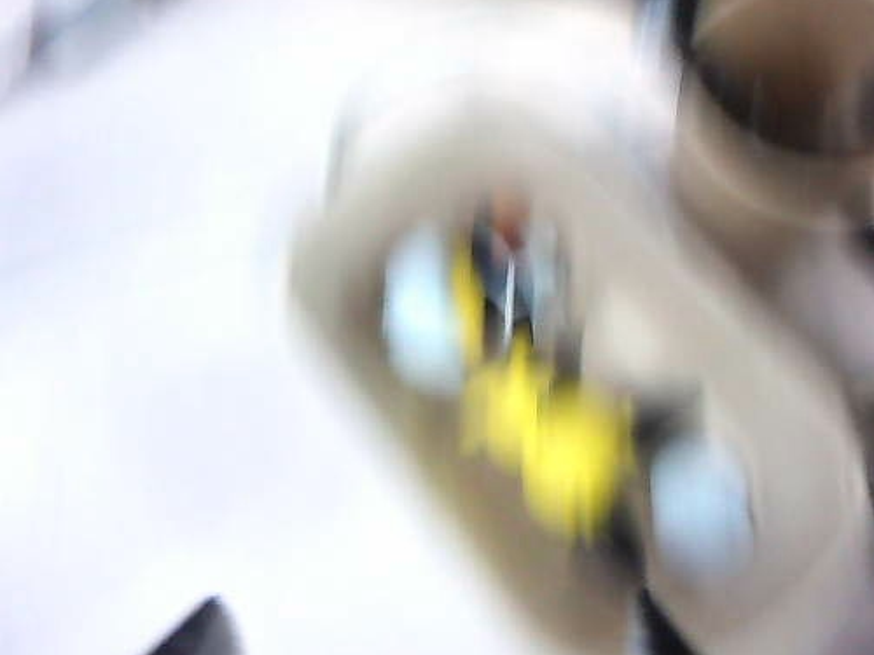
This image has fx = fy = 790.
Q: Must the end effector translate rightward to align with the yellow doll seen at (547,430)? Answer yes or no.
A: Yes.
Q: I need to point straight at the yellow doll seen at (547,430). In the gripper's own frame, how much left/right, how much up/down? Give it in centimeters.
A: 1.7 to the right, 8.0 down
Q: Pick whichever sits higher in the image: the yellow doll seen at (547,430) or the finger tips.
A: The yellow doll seen at (547,430).
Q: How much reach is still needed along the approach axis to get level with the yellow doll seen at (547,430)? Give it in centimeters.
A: 12.3
